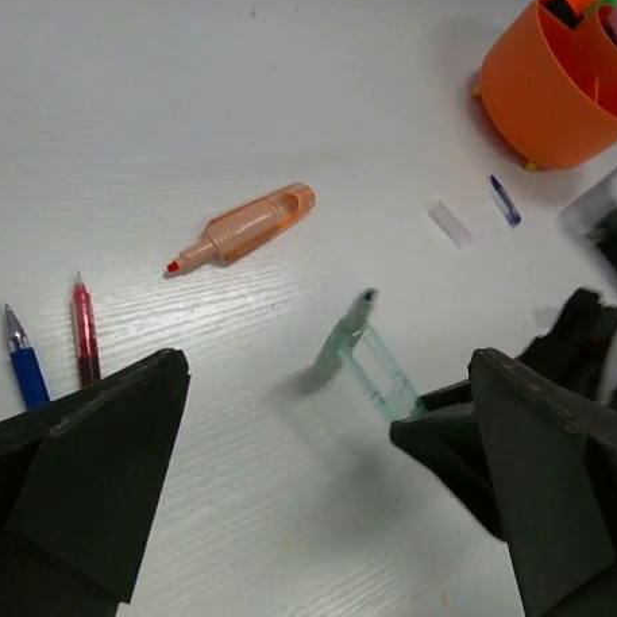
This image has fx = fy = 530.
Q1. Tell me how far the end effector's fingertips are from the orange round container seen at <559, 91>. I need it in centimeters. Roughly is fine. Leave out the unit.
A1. 39

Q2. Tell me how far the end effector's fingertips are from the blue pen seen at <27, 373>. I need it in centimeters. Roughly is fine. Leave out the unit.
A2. 18

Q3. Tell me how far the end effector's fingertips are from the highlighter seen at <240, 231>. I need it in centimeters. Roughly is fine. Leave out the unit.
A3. 19

